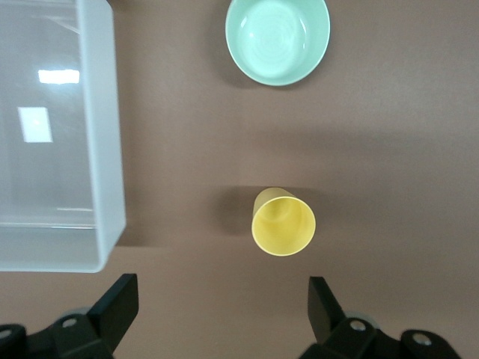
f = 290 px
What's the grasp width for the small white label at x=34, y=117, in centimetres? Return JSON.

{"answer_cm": 4}

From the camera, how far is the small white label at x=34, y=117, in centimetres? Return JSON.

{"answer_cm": 38}

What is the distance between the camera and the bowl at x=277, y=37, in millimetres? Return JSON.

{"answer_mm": 370}

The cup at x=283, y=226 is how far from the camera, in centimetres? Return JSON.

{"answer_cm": 41}

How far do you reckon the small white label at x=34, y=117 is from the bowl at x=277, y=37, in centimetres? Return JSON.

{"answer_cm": 34}

